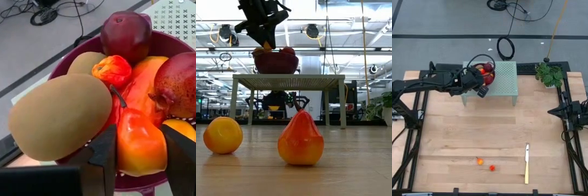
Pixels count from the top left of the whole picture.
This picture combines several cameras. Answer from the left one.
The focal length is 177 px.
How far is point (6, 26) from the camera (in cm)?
205.9
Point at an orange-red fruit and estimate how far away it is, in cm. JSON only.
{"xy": [140, 142], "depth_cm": 8.6}
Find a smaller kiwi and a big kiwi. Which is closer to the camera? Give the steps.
Smaller kiwi: at (87, 63), depth ≈ 16.5 cm
Big kiwi: at (60, 117), depth ≈ 10.9 cm
Depths: 10.9 < 16.5
Closer to the camera: big kiwi
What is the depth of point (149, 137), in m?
0.09
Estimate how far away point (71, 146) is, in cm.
11.8
